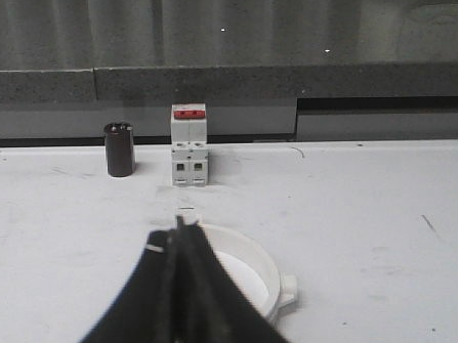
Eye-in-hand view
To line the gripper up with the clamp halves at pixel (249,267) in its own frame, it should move 58 millimeters right and 171 millimeters down.
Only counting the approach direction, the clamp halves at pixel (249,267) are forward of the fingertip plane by 236 millimeters.
